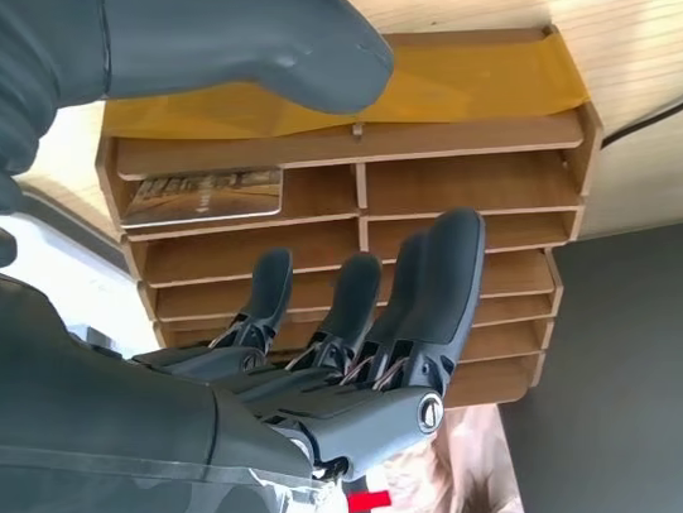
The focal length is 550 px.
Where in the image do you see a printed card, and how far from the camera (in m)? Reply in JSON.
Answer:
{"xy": [205, 196], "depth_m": 0.199}

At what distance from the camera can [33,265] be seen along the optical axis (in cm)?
34.3

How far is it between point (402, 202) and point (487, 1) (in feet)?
0.322

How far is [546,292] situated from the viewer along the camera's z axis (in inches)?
10.65

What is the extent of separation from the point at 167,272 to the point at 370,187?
98 millimetres

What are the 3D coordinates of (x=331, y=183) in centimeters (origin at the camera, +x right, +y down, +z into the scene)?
(-0.4, -3.2, 24.0)

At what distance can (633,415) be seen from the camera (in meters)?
0.298

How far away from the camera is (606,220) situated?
1.326 feet

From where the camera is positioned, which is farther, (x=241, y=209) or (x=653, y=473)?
(x=653, y=473)

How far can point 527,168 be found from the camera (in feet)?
0.801

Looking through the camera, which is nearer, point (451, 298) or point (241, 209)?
point (451, 298)

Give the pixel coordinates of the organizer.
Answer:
[453, 199]

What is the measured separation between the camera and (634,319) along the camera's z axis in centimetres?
35.0

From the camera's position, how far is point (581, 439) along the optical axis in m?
0.294

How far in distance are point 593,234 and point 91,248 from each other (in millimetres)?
361

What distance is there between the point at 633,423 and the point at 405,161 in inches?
7.88

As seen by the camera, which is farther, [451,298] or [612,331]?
[612,331]

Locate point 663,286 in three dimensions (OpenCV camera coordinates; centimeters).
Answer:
(22.8, 2.1, 36.6)

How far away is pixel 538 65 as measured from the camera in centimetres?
23.7
